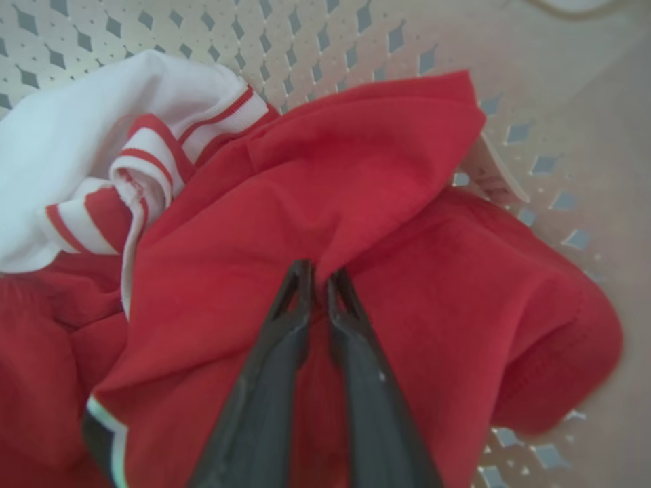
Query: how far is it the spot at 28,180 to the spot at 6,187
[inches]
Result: The distance is about 0.3 in.
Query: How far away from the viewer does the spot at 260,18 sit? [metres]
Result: Its depth is about 0.116 m.
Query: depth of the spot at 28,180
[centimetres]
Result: The depth is 11.1 cm.
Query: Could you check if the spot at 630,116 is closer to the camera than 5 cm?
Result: No
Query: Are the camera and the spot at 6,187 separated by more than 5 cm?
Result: Yes
